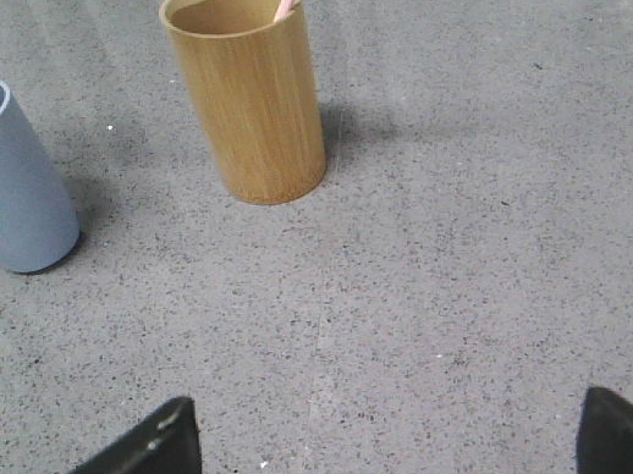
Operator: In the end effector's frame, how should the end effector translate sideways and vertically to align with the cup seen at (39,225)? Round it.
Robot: left: 22cm and down: 3cm
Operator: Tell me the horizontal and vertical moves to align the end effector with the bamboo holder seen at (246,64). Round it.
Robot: left: 9cm and up: 6cm
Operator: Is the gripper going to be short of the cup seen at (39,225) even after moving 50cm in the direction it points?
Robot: no
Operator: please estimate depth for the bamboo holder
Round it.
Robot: 34cm
